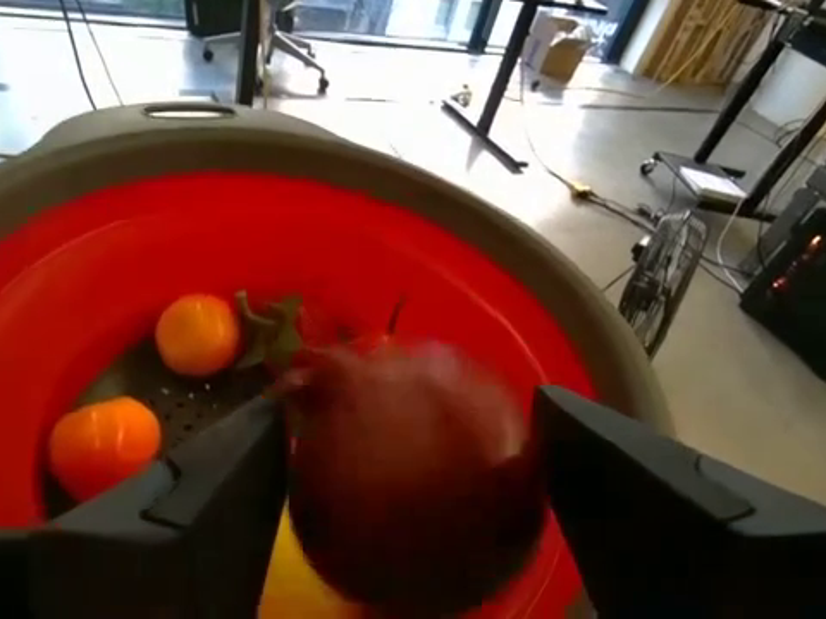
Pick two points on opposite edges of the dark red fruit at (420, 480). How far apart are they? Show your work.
Real size: about 4.2 cm
Opposite edges: (291, 484), (540, 477)
Apparent size = sqrt((540 - 291)^2 + (484 - 477)^2) = 249 px
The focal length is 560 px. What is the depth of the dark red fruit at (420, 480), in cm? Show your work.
Distance from the camera = focal length * real size / apparent size = 560 * 4.2 / 249 = 9.4 cm
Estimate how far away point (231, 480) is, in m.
0.070
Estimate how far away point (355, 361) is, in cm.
9.5
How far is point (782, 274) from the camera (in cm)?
222.0
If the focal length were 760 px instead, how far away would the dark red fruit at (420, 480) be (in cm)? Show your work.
Distance from the camera = focal length * real size / apparent size = 760 * 4.2 / 249 = 12.8 cm
